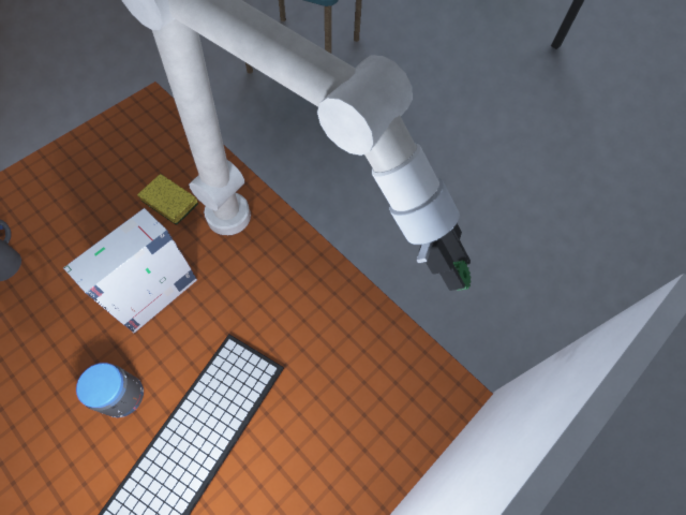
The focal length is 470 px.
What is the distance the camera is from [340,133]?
20.63 inches

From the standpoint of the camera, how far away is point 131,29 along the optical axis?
225.1 cm

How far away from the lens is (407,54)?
87.68 inches

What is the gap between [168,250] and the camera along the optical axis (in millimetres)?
852

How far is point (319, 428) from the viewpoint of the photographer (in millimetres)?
871

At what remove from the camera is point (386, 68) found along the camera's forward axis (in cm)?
50.3

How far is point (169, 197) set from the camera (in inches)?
41.58

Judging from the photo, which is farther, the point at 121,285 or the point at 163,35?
the point at 121,285

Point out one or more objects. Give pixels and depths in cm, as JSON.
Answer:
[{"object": "jar", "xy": [109, 390], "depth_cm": 78.7}, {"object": "sponge", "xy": [168, 199], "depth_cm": 105.5}, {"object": "box", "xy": [133, 270], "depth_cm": 81.2}, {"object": "keyboard", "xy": [197, 435], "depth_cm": 84.7}]

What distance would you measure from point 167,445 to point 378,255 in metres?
1.066

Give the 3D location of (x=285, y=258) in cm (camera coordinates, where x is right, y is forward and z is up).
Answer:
(-12.5, 102.6, -0.1)

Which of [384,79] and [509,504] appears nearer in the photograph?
[509,504]

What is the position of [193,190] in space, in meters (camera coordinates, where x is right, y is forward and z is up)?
(-0.299, 0.945, 0.134)

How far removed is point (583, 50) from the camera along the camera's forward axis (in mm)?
2270

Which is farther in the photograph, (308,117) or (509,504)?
(308,117)

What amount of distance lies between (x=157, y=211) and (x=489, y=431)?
2.706ft

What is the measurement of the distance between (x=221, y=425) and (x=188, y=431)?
5.9cm

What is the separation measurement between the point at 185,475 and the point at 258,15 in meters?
0.728
